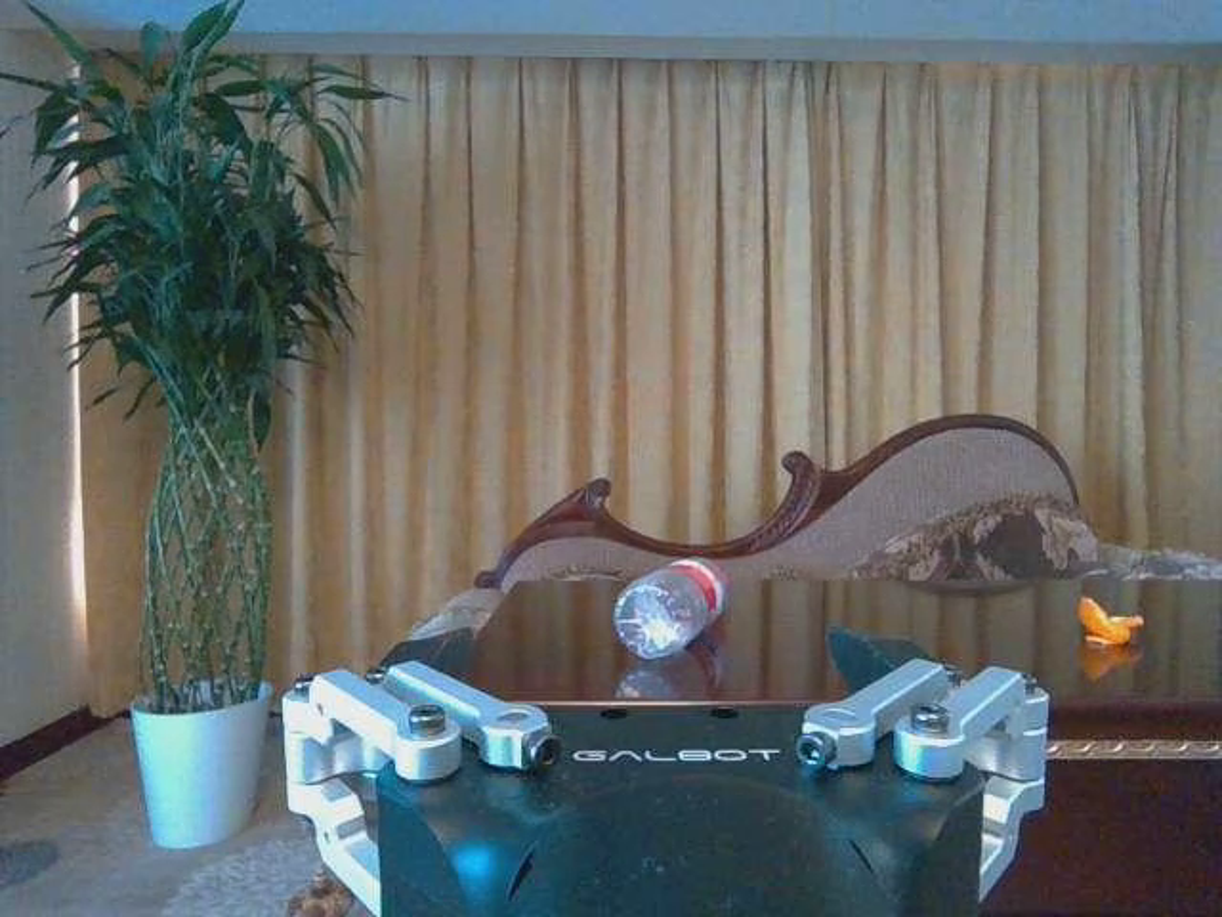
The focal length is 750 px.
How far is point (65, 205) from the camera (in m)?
2.38
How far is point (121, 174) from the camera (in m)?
1.86
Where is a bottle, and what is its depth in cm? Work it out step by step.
Position in the image: (669, 604)
Edges: (653, 572), (689, 644)
Size in pixels = √((689 − 653)² + (644 − 572)²) = 80 px
Physical size ≈ 6.3 cm
Depth = focal length × physical size ÷ size in pixels = 750 × 6.3 ÷ 80 = 59.1 cm
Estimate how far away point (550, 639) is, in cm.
64.6
